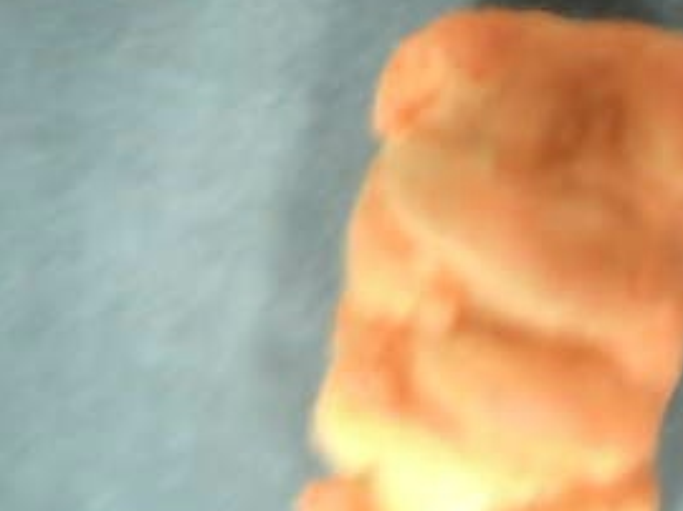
Roughly how far is the bread loaf located at (519, 347) from the surface at (69, 21) in the actual scene? Answer in a sentence. -> The bread loaf located at (519, 347) and the surface at (69, 21) are 0.118 m apart.
In this image, is the bread loaf located at (519, 347) over 0.08 m away from the camera? True or false? -> true
Give me the range from the camera to the surface at (572, 147). Answer in a sentence. -> The surface at (572, 147) sits 0.166 m from the camera.
How far does the camera sit from the surface at (621, 244)? Answer in a sentence. -> The estimated depth of the surface at (621, 244) from the camera is 0.164 m.
What distance separates the surface at (69, 21) from the camera? Answer in a sentence. -> The surface at (69, 21) has a depth from the camera of 0.227 m.
In terms of distance to the camera, which is greater: the surface at (13, 507) or the surface at (512, 355)? Answer in a sentence. -> In this photo, of the surface at (13, 507) and the surface at (512, 355), the more distant one is the surface at (13, 507).
In this image, is the surface at (304, 345) over 0.4 m away from the camera? True or false? -> false
